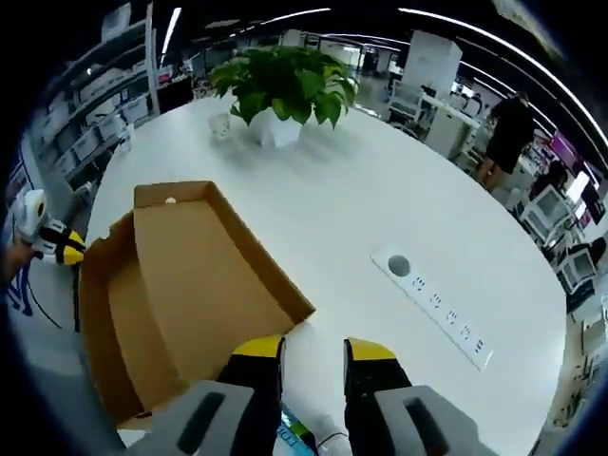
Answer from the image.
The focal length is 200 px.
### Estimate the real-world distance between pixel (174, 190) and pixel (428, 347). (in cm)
48.5cm.

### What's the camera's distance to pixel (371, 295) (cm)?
27.9cm.

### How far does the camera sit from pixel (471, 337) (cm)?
23.4cm.

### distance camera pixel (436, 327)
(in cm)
25.0cm.

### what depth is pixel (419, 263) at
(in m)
0.317m.

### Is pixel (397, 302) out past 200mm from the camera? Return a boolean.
True

